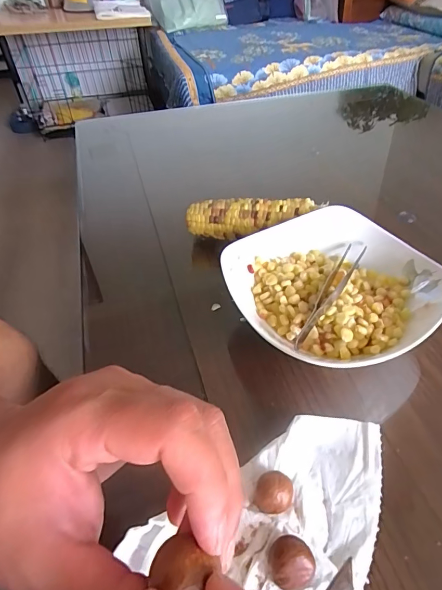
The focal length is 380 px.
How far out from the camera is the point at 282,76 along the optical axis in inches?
50.92

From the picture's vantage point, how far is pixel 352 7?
5.712 feet

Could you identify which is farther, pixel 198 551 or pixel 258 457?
pixel 258 457

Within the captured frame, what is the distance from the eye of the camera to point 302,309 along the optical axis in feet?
1.086

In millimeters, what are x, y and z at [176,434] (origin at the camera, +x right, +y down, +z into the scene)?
(-15, 48, 147)

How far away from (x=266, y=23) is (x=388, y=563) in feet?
7.236

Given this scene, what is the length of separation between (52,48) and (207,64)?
3.295 feet

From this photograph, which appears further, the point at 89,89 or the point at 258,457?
the point at 89,89

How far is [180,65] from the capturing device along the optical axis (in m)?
1.290

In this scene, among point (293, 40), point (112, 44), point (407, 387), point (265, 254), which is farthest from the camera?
point (112, 44)

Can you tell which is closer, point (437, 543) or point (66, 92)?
point (437, 543)

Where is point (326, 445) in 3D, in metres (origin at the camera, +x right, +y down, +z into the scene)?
(0.077, 0.104, 0.282)

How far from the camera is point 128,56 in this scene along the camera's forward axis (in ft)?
6.091

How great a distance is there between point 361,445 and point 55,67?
222.7cm

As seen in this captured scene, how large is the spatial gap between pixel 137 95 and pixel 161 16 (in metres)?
0.496

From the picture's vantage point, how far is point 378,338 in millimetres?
300

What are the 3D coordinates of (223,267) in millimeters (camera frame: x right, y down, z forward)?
(4, -28, 350)

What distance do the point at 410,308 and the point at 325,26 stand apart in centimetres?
210.7

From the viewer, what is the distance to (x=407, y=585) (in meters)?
0.235

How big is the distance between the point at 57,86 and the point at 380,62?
1622 mm

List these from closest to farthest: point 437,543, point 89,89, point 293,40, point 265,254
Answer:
1. point 437,543
2. point 265,254
3. point 293,40
4. point 89,89

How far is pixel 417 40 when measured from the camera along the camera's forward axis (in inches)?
61.85

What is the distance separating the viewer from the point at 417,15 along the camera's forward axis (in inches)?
64.79
